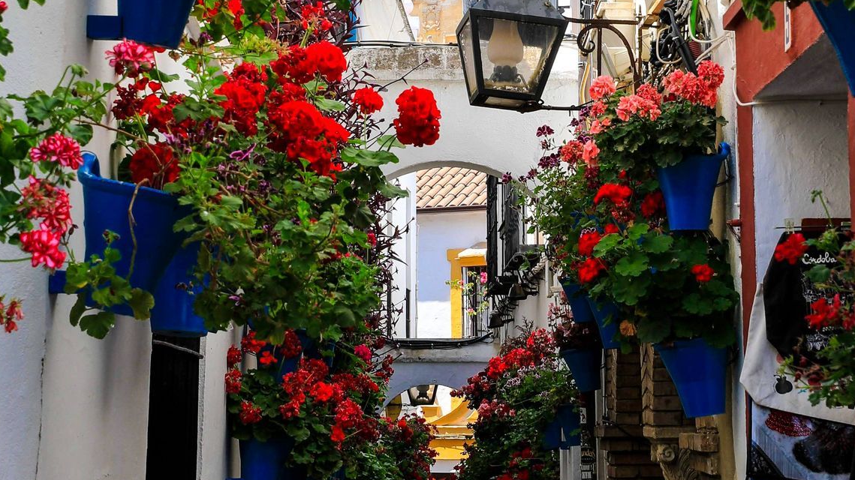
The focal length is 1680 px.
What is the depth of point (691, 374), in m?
6.273
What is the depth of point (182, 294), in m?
4.176
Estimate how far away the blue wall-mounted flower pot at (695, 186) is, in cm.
625.0
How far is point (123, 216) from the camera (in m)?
3.924
